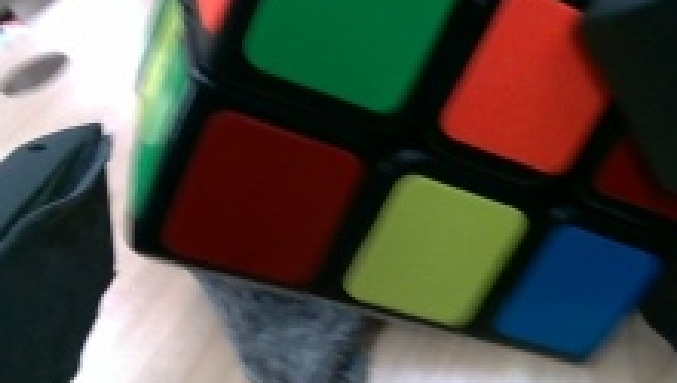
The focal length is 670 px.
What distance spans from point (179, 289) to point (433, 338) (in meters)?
0.096

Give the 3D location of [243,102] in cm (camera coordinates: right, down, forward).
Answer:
(-1.3, -1.2, 8.7)

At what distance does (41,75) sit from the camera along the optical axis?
1.384 feet

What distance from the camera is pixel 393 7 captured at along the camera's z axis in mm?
84

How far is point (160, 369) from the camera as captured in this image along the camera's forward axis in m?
0.218

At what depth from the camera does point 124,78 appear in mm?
387

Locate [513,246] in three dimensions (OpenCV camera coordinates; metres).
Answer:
(0.026, 0.008, 0.102)

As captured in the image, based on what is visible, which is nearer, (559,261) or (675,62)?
(675,62)

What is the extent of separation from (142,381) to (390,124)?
16.1cm

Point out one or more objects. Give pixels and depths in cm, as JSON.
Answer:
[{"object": "cube", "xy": [384, 81], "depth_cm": 8.8}]

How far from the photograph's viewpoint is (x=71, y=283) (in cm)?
8.1

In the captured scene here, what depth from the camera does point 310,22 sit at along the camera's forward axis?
0.084 metres

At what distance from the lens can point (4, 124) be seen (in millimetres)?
382

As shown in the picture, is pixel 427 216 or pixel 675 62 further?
pixel 427 216

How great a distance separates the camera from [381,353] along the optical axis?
0.203 m

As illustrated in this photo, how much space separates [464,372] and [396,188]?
0.368 feet

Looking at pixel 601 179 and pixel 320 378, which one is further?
pixel 320 378
